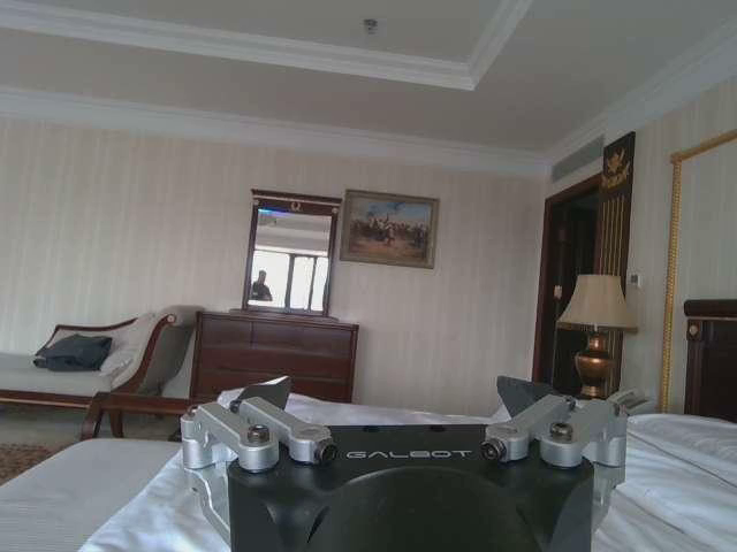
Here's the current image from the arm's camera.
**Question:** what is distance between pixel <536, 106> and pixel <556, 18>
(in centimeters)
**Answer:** 95.9 centimeters.

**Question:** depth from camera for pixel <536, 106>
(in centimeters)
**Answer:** 313.8 centimeters.

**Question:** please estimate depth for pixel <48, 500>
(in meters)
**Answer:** 1.138 meters.

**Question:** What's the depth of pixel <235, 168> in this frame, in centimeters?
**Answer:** 377.7 centimeters.

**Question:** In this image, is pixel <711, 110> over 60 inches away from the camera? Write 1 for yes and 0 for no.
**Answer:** 1

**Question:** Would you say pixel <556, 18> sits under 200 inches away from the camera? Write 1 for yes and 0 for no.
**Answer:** 1

